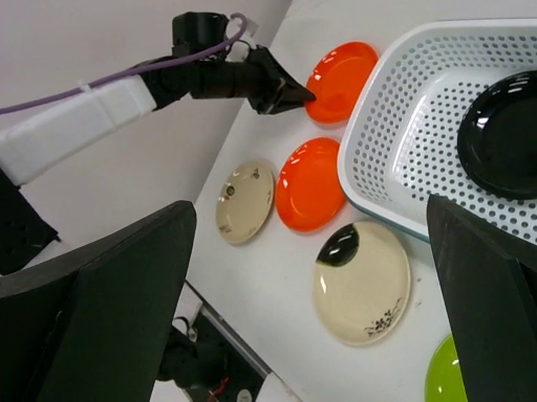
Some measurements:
Operator: tool tip to the white perforated bin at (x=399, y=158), distance please
Answer in cm.
Robot: 42.1
Operator: How far forward must the end effector still travel before its fingertips come level with the black plate at (x=534, y=132)? Answer in cm.
Robot: 21.4
Operator: What's the range from the camera to the lime green plate at (x=445, y=386)? Answer in cm.
Robot: 41.2
Operator: Give the horizontal offset in the image from the fingertips to the lime green plate at (x=445, y=386). Answer in cm.
Robot: right by 12.6
Operator: Estimate how far the black plate at (x=534, y=132) sits to the left or right of the gripper tips. Answer in cm.
Robot: right by 22.6
